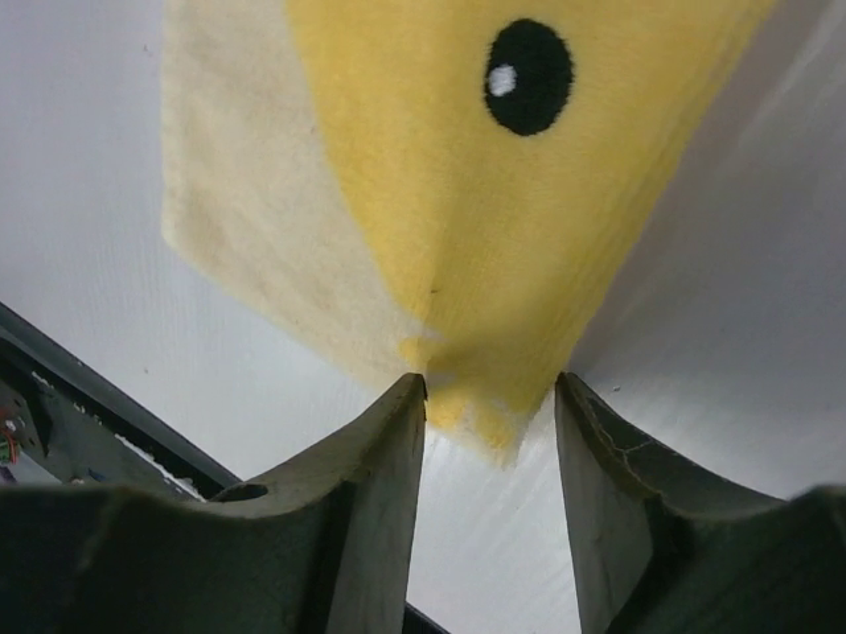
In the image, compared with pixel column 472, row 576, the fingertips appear higher.
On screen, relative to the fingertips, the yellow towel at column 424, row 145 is higher.
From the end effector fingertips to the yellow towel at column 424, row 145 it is 6cm.
